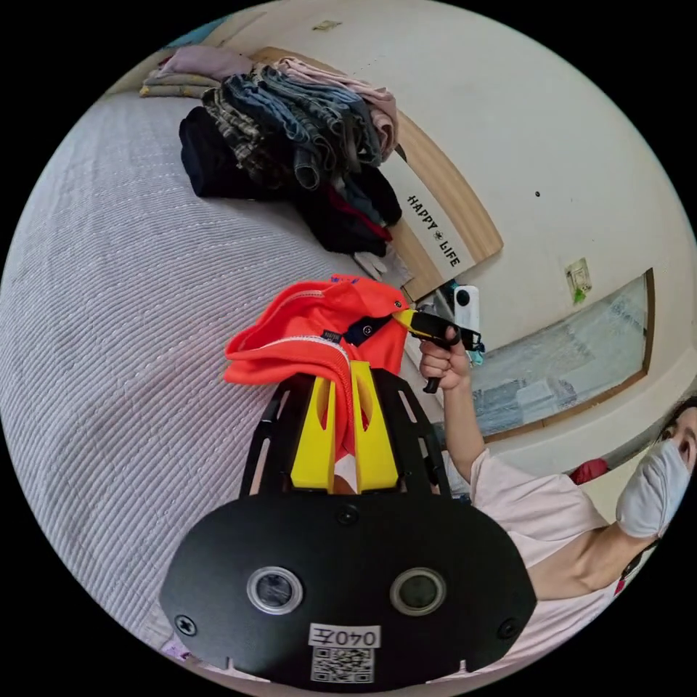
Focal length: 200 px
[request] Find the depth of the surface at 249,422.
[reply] 25.0 cm
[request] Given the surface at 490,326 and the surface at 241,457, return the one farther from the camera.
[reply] The surface at 490,326
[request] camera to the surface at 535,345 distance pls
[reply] 104.3 cm
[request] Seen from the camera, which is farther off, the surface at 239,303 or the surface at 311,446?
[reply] The surface at 239,303
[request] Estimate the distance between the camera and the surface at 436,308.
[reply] 89.6 cm
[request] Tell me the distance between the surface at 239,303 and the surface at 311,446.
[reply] 31.3 cm
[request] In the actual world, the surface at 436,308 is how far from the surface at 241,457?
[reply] 93.0 cm
